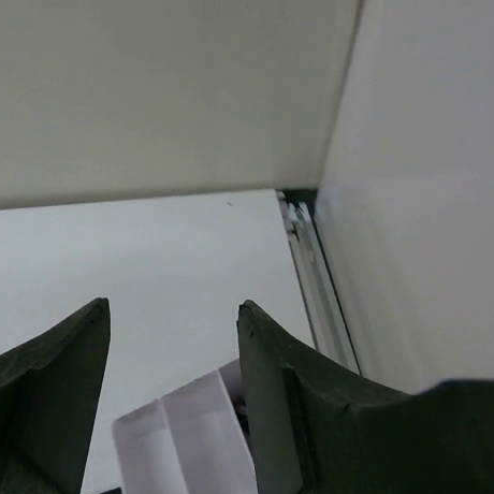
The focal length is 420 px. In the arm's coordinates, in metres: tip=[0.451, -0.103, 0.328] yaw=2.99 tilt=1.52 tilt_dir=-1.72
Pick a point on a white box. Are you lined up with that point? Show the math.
White box: pixel (185, 459)
Where the gripper would land if it went straight down: (194, 453)
Gap right in the picture ≈ -0.006 m
Gap up in the picture ≈ -0.005 m
Picture right, in the arm's axes = (cos(yaw), sin(yaw)) = (cos(2.99), sin(2.99)) = (-0.989, 0.151)
Picture up, in the arm's axes = (-sin(yaw), cos(yaw)) = (-0.151, -0.989)
Move = gap right × picture right + gap up × picture up = -0.006 × (-0.989, 0.151) + (-0.005) × (-0.151, -0.989) = (0.007, 0.004) m
Goal = tip + move = (0.451, -0.103) + (0.007, 0.004) = (0.458, -0.099) m
Distance to move = √(0.007² + 0.004²) = 0.008 m
Lined up (within 0.02 m)? 0.008 < 0.02, so yes
